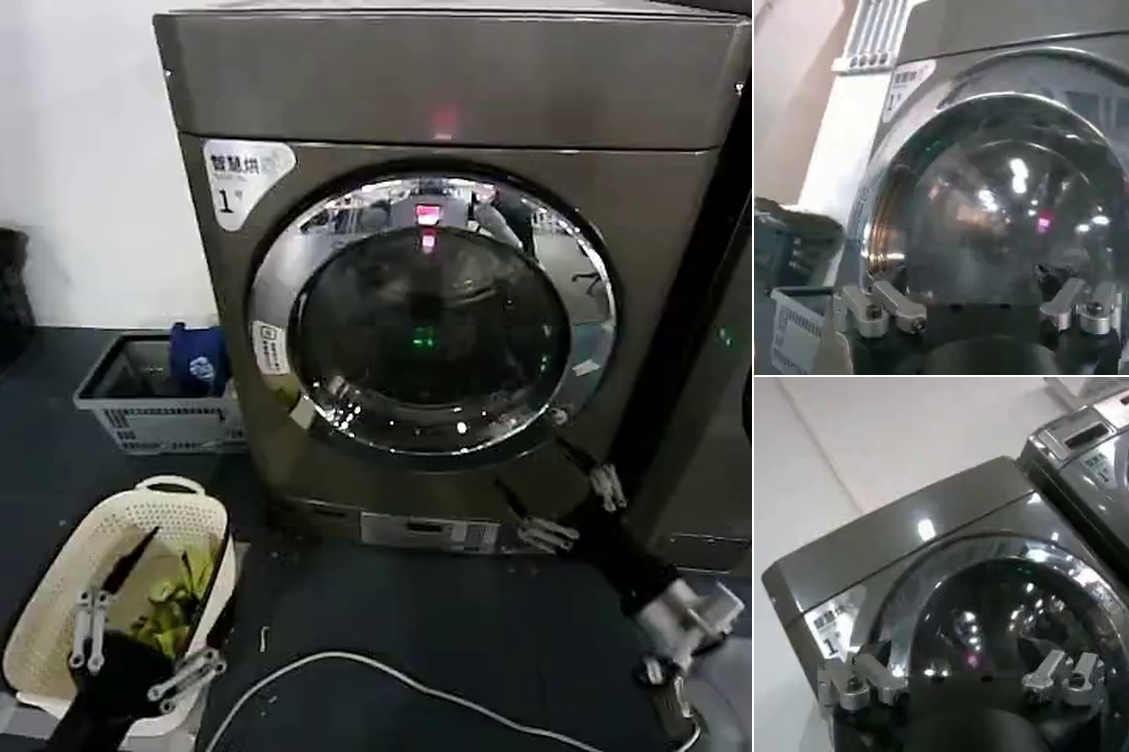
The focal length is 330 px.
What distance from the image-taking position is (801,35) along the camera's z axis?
5.348ft

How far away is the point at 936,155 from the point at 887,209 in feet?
0.407

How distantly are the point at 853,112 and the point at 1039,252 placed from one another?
6.268 ft

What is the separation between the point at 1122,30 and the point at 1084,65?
0.079 metres

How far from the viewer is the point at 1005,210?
47.6 cm

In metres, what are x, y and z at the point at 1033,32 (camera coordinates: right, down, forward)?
(0.137, -0.230, 0.488)

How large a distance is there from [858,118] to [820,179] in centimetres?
49.6

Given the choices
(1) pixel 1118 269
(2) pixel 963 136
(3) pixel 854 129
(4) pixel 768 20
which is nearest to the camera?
(1) pixel 1118 269

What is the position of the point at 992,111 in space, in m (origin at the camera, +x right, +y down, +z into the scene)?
(0.072, -0.106, 0.466)

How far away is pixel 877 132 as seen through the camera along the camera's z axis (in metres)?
0.664

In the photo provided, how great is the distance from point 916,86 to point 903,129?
4.13 inches

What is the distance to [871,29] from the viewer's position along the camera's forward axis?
2.106 metres

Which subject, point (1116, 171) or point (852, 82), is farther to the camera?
point (852, 82)

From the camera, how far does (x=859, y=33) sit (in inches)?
85.58

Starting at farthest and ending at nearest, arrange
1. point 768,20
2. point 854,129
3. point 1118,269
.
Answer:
point 854,129 → point 768,20 → point 1118,269

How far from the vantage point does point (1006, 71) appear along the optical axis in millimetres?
460

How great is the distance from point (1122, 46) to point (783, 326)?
113.2 centimetres

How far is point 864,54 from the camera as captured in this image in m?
2.064

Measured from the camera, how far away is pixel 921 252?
0.555 metres

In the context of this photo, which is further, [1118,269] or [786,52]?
[786,52]

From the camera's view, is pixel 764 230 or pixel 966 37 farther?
pixel 764 230

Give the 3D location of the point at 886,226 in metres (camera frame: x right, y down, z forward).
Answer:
(-0.094, 0.067, 0.573)

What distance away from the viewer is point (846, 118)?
2.168 m
